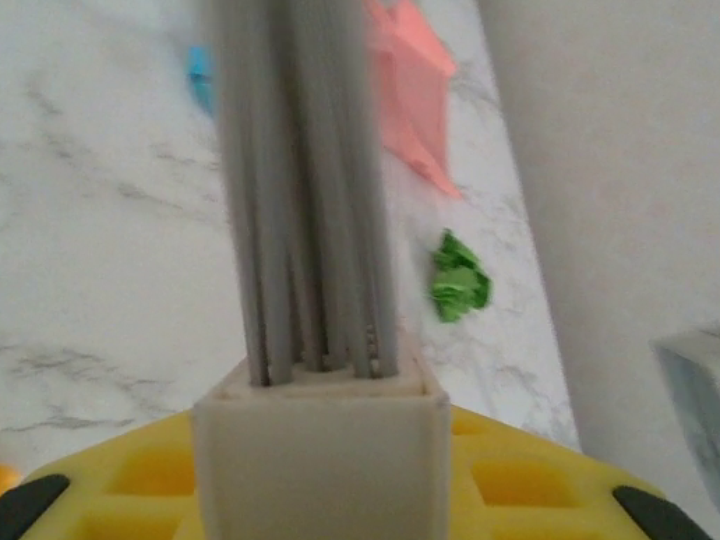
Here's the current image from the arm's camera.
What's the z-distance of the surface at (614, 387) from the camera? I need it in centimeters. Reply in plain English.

The depth of the surface at (614, 387) is 62.1 centimeters.

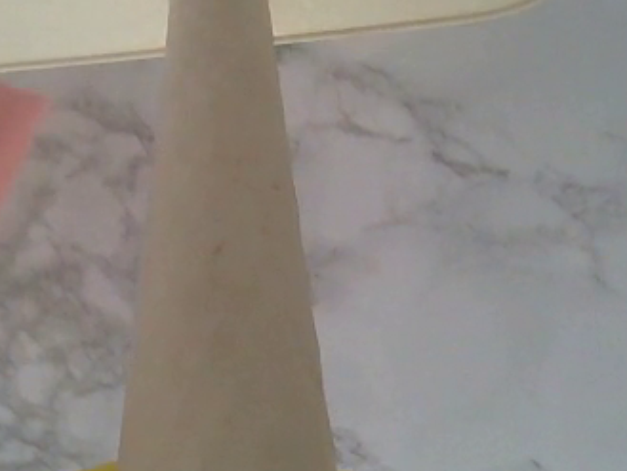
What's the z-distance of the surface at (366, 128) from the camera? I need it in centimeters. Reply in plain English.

The depth of the surface at (366, 128) is 30.6 centimeters.

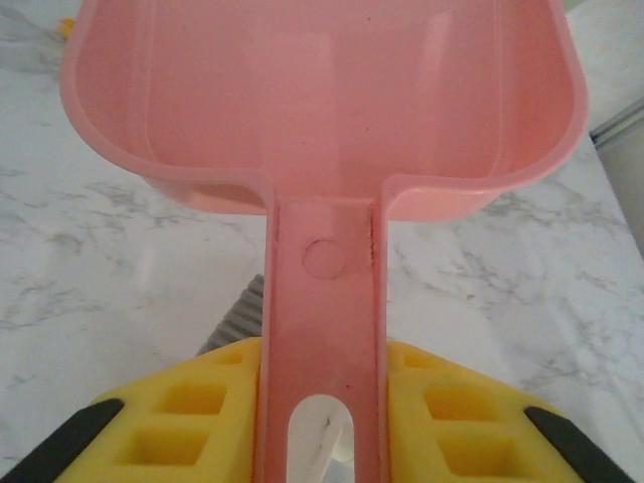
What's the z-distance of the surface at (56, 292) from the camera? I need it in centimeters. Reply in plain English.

The depth of the surface at (56, 292) is 28.6 centimeters.

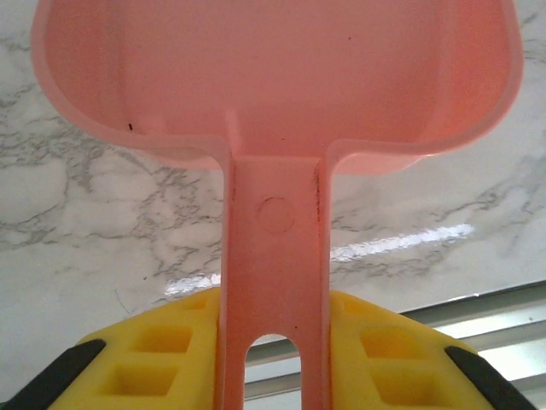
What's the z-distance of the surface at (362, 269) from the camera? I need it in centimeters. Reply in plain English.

The depth of the surface at (362, 269) is 15.7 centimeters.

